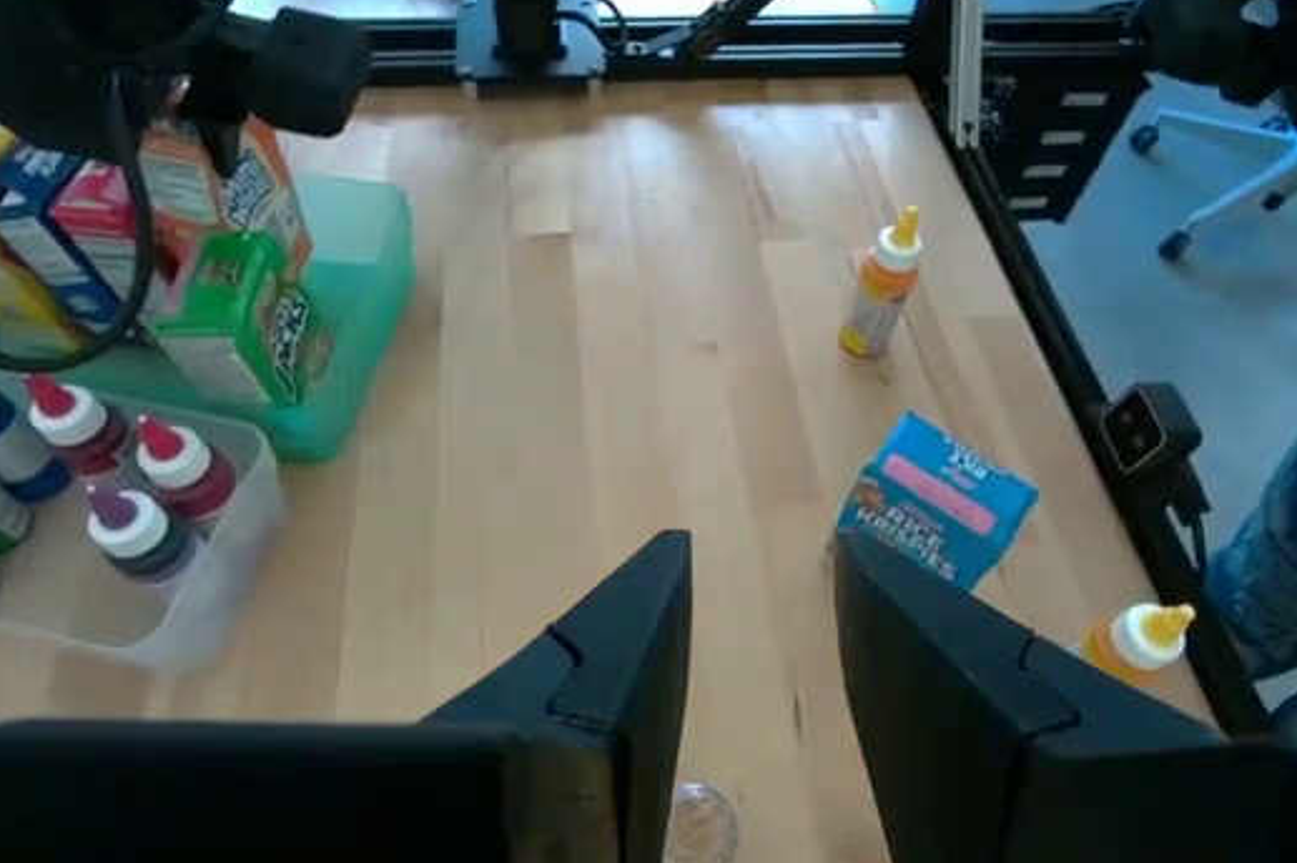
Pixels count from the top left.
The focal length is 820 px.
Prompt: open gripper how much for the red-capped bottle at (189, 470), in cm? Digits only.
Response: 3.2

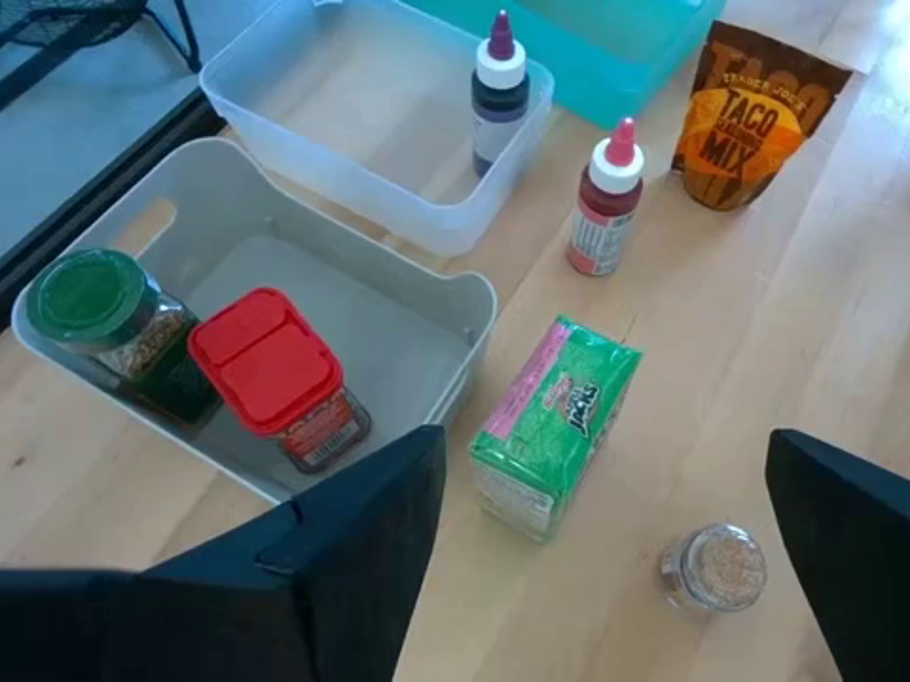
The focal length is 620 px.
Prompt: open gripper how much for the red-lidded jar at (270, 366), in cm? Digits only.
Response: 4.7

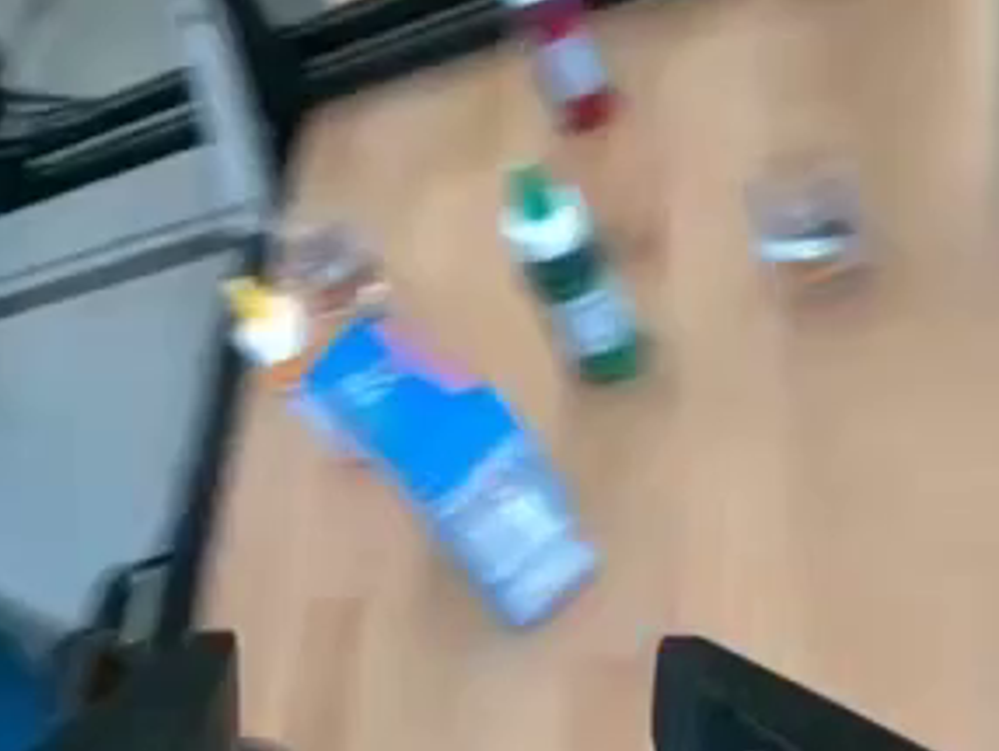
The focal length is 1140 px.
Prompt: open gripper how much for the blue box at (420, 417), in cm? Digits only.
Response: 4.5

